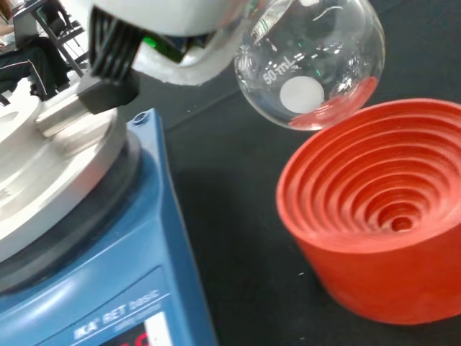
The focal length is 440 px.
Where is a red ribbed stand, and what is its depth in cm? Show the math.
Location: (378, 209)
Edge pixels: (368, 107), (368, 318)
Size in the image = 318 - 107 = 211 px
Real size ≈ 10.1 cm
Distance from the camera = focal length × real size / size in the image = 440 × 10.1 / 211 = 21.1 cm
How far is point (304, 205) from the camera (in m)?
0.210
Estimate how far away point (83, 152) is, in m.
0.242
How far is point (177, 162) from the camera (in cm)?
38.7
